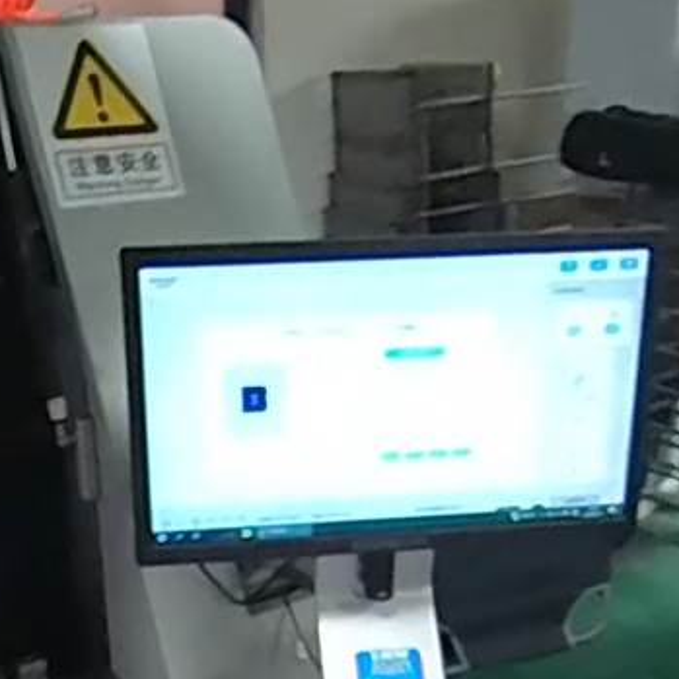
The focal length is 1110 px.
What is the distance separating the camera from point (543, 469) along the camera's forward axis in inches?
38.51

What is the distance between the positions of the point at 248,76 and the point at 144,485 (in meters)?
0.60

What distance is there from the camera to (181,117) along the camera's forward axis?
127.2 cm

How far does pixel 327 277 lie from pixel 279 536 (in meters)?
0.22

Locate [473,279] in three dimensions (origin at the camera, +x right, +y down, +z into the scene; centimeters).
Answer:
(10.7, -4.7, 92.2)

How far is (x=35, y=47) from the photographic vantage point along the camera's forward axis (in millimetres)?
1192

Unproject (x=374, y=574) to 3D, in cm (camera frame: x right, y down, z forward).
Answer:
(3.2, 21.3, 99.4)

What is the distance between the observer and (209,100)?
50.64 inches

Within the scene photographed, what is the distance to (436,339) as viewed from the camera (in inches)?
36.32

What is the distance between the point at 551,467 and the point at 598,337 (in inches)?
4.68

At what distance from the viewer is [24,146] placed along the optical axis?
1.15 metres

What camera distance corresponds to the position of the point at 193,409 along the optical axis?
35.17 inches

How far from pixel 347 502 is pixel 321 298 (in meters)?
0.18

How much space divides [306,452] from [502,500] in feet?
0.60

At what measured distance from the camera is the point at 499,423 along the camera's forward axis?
955 millimetres

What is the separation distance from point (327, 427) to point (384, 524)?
103 mm

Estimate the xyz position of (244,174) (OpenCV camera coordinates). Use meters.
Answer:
(-0.110, -0.187, 1.295)

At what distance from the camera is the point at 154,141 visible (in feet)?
4.11
